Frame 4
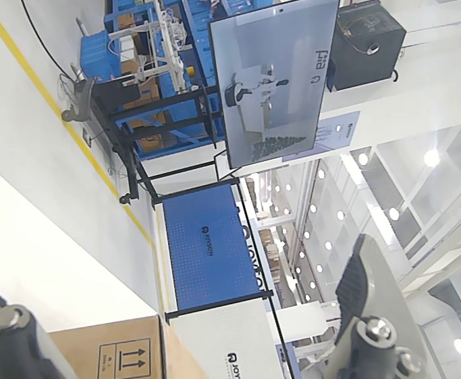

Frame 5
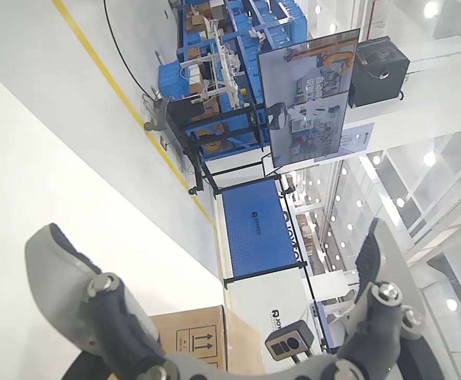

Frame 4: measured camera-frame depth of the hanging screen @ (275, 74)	2.49 m
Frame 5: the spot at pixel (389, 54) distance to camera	3.05 m
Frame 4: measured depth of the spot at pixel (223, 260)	3.49 m
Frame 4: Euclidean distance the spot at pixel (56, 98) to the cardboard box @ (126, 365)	2.21 m
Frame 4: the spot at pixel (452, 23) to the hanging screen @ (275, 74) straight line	2.44 m
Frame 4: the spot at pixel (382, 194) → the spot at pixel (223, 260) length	3.43 m
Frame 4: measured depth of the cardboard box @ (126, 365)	0.26 m
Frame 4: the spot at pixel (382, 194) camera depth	5.61 m
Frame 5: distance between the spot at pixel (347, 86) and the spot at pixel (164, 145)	1.86 m
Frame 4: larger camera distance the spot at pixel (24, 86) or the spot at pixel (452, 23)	the spot at pixel (452, 23)
